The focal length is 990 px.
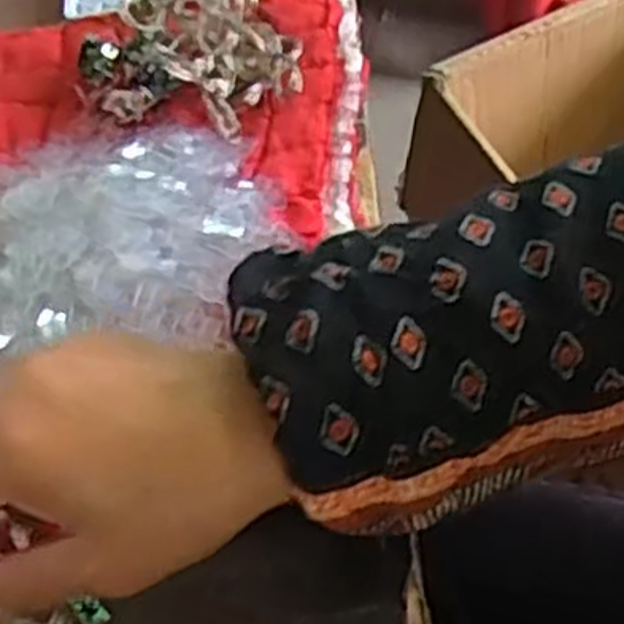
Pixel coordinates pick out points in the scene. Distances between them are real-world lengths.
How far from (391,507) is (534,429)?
0.167 feet

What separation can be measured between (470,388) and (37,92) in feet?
1.108

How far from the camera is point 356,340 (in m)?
0.290

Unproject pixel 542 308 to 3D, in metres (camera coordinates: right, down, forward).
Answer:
(0.070, -0.001, 0.297)

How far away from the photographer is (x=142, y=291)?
1.437 ft

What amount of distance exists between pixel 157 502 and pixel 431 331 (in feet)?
0.307

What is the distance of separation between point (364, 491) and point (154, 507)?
0.061 meters

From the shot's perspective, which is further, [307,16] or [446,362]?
[307,16]

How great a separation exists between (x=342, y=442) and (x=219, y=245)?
0.604 feet

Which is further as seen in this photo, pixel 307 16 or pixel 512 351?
pixel 307 16

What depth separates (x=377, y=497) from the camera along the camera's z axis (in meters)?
0.297

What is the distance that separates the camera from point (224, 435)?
11.80 inches

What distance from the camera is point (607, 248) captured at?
0.305 m

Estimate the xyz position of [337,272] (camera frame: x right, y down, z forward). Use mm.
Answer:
(9, -12, 304)

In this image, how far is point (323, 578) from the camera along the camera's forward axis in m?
0.371

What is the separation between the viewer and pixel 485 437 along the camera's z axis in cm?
29.7

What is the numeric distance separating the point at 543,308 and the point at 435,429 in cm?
5.0

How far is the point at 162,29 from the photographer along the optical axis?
0.512 m

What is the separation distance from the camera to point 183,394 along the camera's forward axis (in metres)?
0.305

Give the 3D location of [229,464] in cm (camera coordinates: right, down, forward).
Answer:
(-2.4, 4.6, 29.8)
